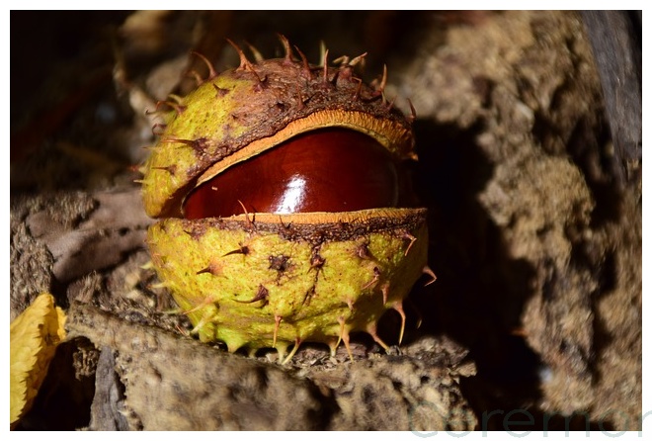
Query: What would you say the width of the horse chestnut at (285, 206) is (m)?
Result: 0.058
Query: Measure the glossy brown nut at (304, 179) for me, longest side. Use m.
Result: 0.040
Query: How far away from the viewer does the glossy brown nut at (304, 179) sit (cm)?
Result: 18.2
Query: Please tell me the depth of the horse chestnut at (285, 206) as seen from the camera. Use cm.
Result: 18.0
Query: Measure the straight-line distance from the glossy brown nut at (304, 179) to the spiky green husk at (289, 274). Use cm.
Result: 1.8
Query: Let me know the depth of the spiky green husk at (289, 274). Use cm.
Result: 17.7
